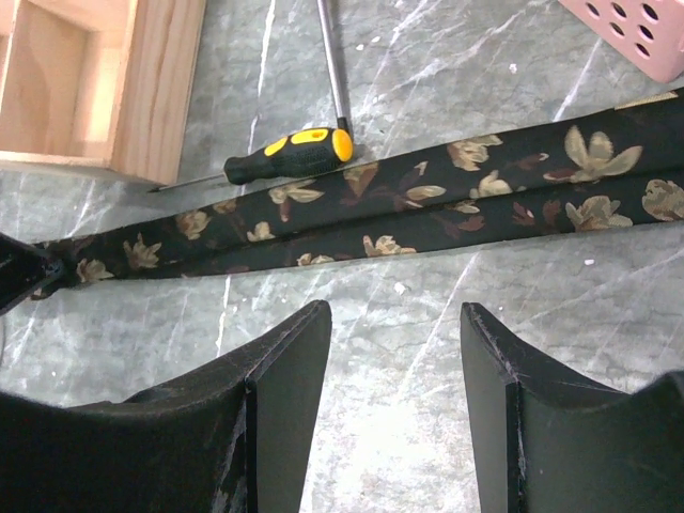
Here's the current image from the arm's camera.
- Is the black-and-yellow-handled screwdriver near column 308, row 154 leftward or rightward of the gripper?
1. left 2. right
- 1
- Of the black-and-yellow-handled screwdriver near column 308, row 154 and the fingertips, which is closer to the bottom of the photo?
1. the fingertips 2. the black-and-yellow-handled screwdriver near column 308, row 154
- 1
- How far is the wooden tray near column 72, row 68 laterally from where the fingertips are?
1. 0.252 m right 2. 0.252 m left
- 2
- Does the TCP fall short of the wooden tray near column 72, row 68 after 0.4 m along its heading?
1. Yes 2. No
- 2
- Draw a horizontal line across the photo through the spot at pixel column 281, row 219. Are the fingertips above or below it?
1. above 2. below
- 2
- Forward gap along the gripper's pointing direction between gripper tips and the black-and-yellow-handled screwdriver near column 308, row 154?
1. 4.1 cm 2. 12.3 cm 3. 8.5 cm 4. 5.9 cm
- 2
